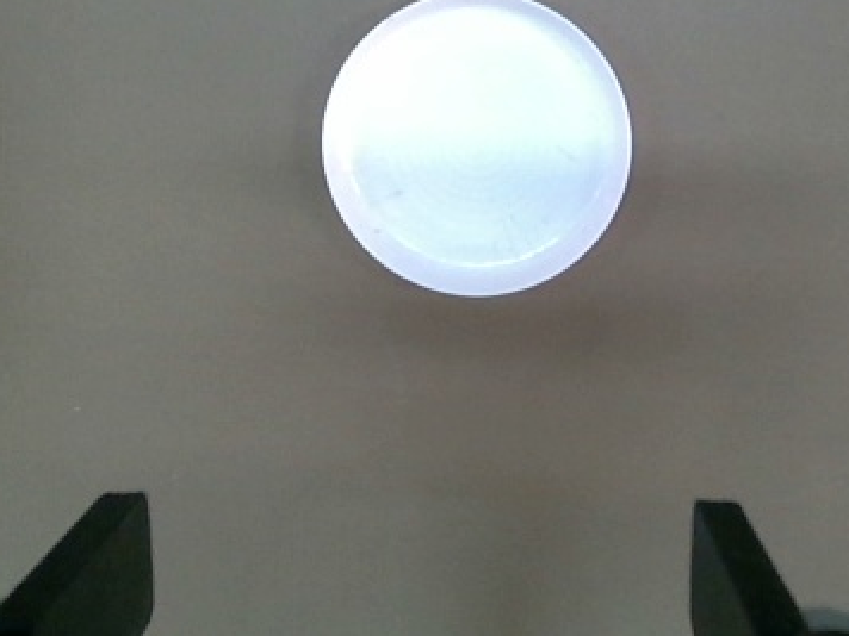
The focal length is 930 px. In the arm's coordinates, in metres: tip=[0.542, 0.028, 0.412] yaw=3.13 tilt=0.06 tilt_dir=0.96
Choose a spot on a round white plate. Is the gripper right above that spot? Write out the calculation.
Round white plate: at (475, 141)
Going straight down, the gripper lands at: (489, 171)
Offset right in the image: about -0.008 m
Offset up in the image: about 0.018 m
Image right, in the arm's axes = (cos(yaw), sin(yaw)) = (cos(3.13), sin(3.13)) = (-1.000, 0.012)
Image up, in the arm's axes = (-sin(yaw), cos(yaw)) = (-0.012, -1.000)
Move = offset right * image right + offset up * image up = -0.008 * (-1.000, 0.012) + 0.018 * (-0.012, -1.000) = (0.008, -0.018) m
Target = tip + move = (0.542, 0.028) + (0.008, -0.018) = (0.550, 0.010) m
Length of the move = sqrt(0.008^2 + (-0.018)^2) = 0.01970 m
Lined up (within 0.02 m)? 0.01970 < 0.02, so yes
